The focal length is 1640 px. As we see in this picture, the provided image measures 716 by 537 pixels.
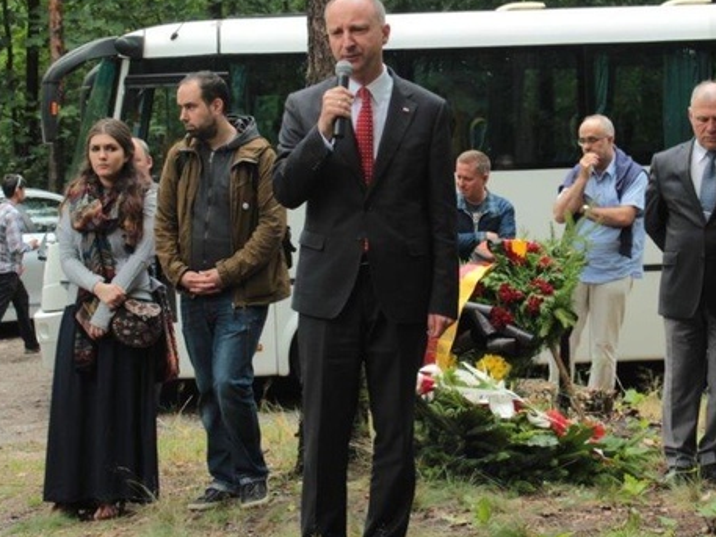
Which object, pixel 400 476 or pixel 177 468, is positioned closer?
pixel 400 476

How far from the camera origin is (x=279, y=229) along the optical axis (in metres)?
8.09

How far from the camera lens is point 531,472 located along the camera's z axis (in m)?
7.91

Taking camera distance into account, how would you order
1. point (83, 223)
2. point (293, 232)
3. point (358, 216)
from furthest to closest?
point (293, 232)
point (83, 223)
point (358, 216)

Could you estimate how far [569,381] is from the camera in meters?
9.57

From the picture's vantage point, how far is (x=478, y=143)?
48.3 feet

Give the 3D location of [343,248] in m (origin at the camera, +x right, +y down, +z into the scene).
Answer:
(-0.05, -0.08, 6.10)

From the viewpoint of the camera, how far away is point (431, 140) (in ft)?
20.2

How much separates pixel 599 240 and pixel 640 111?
3594 millimetres

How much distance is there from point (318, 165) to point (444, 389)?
2.38m

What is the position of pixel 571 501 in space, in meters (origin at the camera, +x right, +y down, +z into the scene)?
(0.98, 1.07, 7.52)

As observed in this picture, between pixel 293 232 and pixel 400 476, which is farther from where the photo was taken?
pixel 293 232

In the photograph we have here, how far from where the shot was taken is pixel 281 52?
47.3ft

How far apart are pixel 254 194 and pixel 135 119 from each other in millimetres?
6303

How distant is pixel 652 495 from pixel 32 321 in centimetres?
1215

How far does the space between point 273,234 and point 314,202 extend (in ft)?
6.25

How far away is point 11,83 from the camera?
31.9 m

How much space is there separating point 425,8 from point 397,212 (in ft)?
59.3

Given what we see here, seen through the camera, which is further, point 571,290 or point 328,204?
point 571,290

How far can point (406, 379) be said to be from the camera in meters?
6.19

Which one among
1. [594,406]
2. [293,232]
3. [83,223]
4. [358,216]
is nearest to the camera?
[358,216]

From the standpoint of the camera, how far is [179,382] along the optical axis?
14342mm

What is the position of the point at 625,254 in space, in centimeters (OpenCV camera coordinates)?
(189, -10, 1154)
